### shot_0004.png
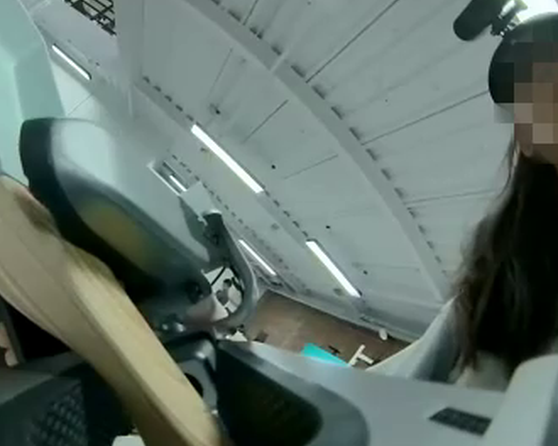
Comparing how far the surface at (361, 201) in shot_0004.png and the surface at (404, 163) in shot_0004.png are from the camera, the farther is the surface at (361, 201) in shot_0004.png.
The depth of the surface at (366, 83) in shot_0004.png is 1.86 m.
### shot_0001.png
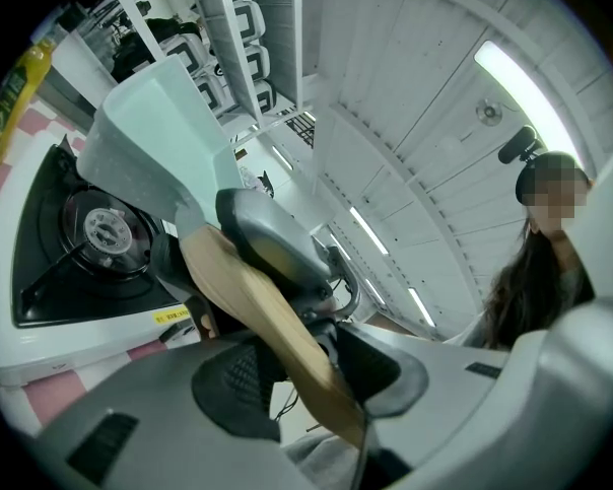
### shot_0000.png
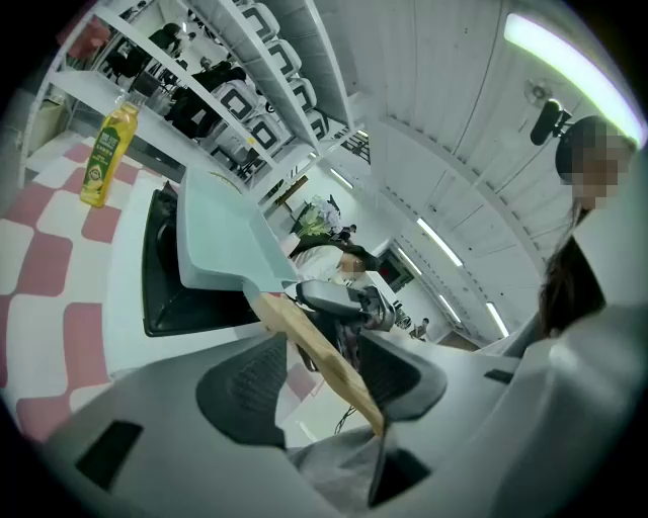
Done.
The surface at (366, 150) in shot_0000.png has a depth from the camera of 3.94 m.
